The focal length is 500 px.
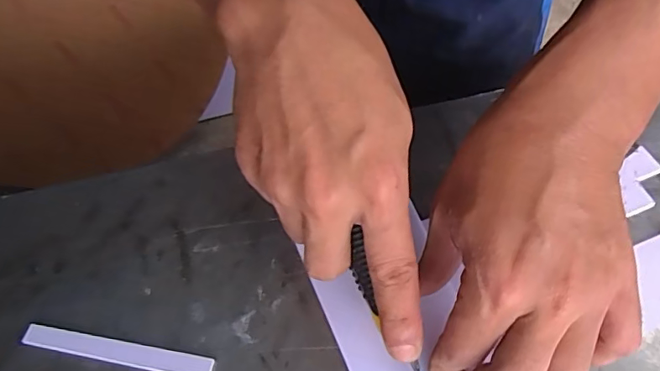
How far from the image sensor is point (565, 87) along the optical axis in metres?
0.204

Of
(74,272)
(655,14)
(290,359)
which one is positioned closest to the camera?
(655,14)

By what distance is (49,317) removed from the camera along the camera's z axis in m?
0.292

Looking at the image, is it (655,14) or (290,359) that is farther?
(290,359)

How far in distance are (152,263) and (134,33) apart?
88.3 centimetres

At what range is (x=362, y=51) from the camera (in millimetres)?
211

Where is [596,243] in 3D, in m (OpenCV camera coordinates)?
(0.107, 0.023, 0.200)

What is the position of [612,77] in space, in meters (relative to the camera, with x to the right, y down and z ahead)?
(0.116, -0.044, 0.203)

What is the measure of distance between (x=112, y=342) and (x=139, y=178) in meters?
0.107

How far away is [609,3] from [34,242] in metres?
0.339

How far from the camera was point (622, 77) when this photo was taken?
0.671ft

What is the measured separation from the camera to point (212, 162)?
13.35 inches

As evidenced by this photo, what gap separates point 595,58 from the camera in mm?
204

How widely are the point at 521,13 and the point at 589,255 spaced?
0.376m

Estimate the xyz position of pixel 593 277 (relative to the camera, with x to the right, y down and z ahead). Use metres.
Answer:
(0.105, 0.037, 0.198)

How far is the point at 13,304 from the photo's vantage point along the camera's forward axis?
298 mm

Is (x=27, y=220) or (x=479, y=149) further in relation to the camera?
(x=27, y=220)

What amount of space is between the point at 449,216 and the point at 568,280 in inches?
2.11

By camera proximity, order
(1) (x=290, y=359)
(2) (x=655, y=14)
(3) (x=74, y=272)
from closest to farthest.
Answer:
(2) (x=655, y=14), (1) (x=290, y=359), (3) (x=74, y=272)

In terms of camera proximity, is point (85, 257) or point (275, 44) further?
point (85, 257)

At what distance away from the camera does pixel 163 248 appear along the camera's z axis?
312 millimetres

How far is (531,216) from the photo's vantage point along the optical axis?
197 mm

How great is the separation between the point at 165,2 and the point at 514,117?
3.299 ft
